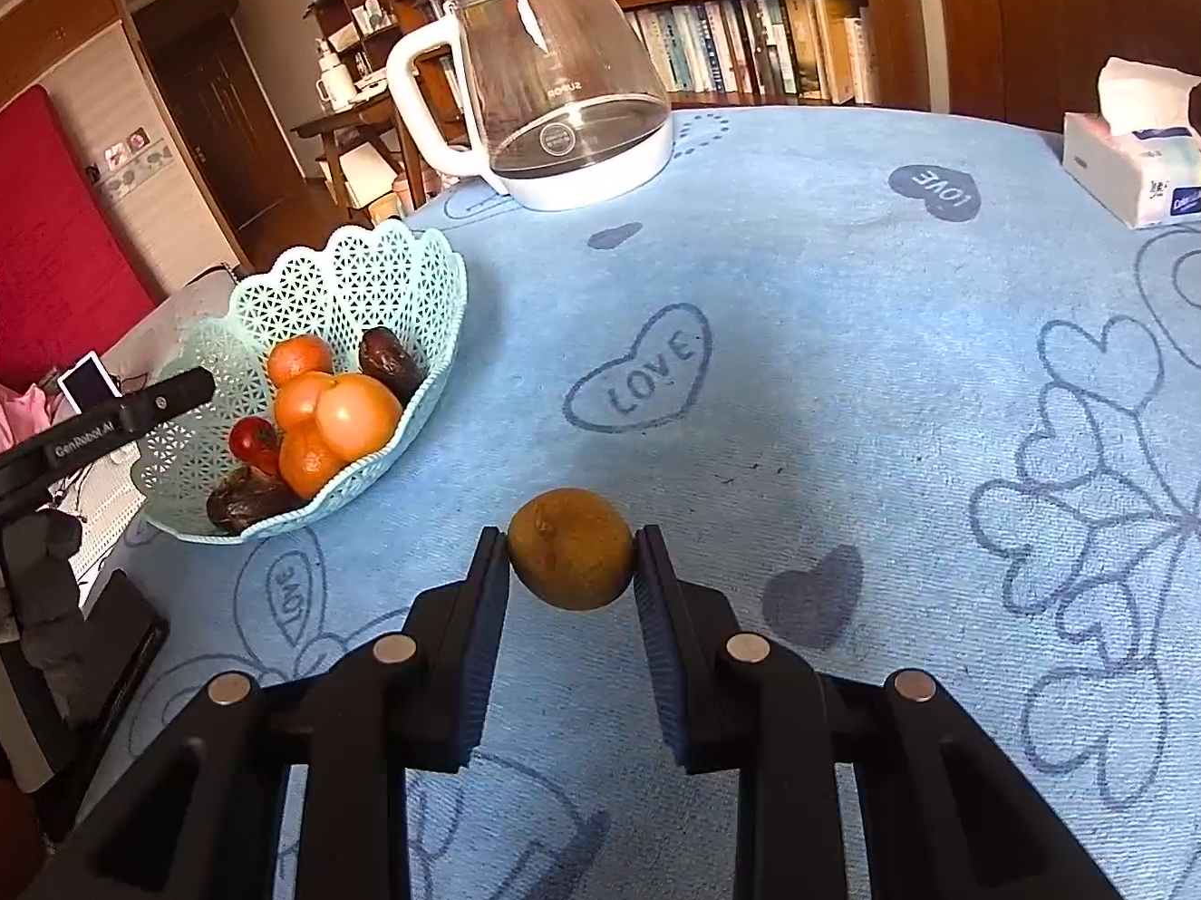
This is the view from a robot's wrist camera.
**Question:** With pixel x increasing to the right, is the light blue lattice basket at 396,278's x-coordinate minus the image centre's x positive or negative?
**Answer:** Negative.

**Question:** If you had to point to where the light blue lattice basket at 396,278 is, would you point left or right of centre?
**Answer:** Left.

**Question:** If a robot cleared objects in order of distance from the camera, nearest first, would the brownish-yellow round fruit at 573,553 be cleared before the kettle at 563,99?
**Answer:** Yes.

